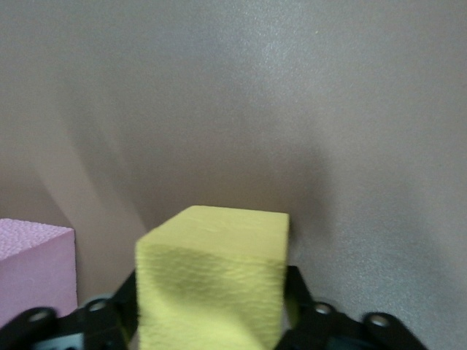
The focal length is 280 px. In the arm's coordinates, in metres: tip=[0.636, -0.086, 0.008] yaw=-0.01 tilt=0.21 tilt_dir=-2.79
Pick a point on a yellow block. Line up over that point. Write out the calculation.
Yellow block: pixel (211, 265)
Where the gripper would land: (223, 274)
Offset right in the image ≈ 0.013 m, after correcting for the viewing angle (in raw pixels, the point is left of the landing spot)
Offset up in the image ≈ 0.039 m
Image right, in the arm's axes = (cos(yaw), sin(yaw)) = (cos(-0.01), sin(-0.01)) = (1.000, -0.010)
Image up, in the arm's axes = (-sin(yaw), cos(yaw)) = (0.010, 1.000)
Move = offset right × image right + offset up × image up = 0.013 × (1.000, -0.010) + 0.039 × (0.010, 1.000) = (0.013, 0.039) m
Target = tip + move = (0.636, -0.086) + (0.013, 0.039) = (0.649, -0.047) m
Distance to move = √(0.013² + 0.039²) = 0.041 m
Lined up before the move (within 0.02 m)? 0.041 ≥ 0.02, so no
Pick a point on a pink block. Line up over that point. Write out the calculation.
Pink block: pixel (38, 266)
Where the gripper would land: (223, 274)
Offset right in the image ≈ -0.108 m
Offset up in the image ≈ 0.011 m
Image right, in the arm's axes = (cos(yaw), sin(yaw)) = (cos(-0.01), sin(-0.01)) = (1.000, -0.010)
Image up, in the arm's axes = (-sin(yaw), cos(yaw)) = (0.010, 1.000)
Move = offset right × image right + offset up × image up = -0.108 × (1.000, -0.010) + 0.011 × (0.010, 1.000) = (-0.108, 0.012) m
Target = tip + move = (0.636, -0.086) + (-0.108, 0.012) = (0.528, -0.074) m
Distance to move = √((-0.108)² + 0.012²) = 0.109 m
Lined up before the move (within 0.02 m)? 0.109 ≥ 0.02, so no
